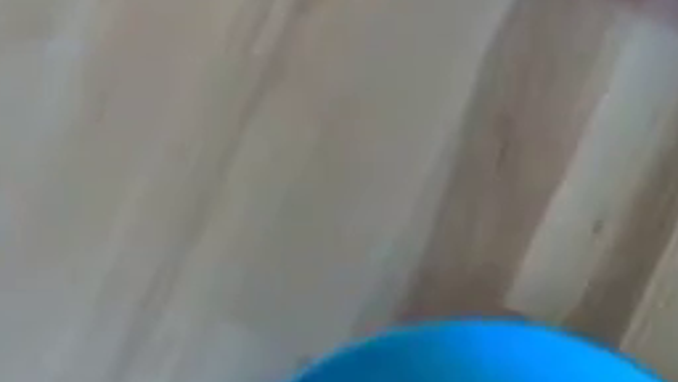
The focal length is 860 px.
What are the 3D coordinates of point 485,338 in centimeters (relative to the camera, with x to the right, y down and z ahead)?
(4.8, 4.8, 27.3)

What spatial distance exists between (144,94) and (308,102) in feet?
0.20

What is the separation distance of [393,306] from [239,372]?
0.06 metres

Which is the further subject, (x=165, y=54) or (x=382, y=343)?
(x=165, y=54)

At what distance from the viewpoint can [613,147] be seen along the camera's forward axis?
0.30 meters

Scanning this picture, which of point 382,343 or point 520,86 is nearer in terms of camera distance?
point 382,343

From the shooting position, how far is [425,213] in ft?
1.01

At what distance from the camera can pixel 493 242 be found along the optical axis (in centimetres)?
30.4

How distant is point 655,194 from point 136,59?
194 millimetres

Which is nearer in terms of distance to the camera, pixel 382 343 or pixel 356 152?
pixel 382 343

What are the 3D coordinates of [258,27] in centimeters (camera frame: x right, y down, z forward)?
(-2.8, -5.8, 32.2)

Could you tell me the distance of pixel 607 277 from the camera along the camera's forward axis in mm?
299

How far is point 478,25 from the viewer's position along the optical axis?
1.031 ft

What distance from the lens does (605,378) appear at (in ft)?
0.88

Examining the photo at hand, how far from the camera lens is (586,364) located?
270 mm

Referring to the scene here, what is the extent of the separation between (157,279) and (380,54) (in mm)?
114

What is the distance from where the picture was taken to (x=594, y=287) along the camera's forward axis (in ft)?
0.98

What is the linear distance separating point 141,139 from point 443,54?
0.372 feet

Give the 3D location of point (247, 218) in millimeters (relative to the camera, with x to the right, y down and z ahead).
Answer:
(-32, 11, 314)

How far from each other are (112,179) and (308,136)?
0.07 m

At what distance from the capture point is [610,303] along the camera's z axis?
0.977 feet
